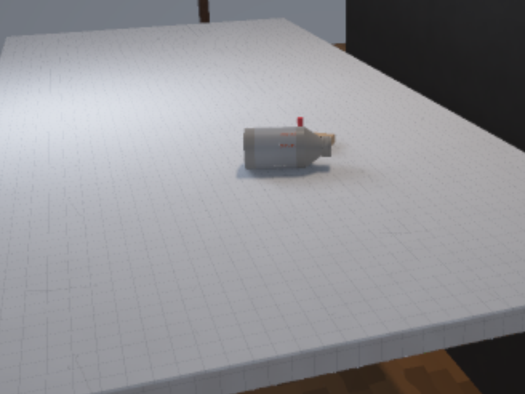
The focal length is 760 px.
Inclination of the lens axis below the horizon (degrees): 22 deg
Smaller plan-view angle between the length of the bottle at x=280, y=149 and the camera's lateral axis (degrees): 2 deg
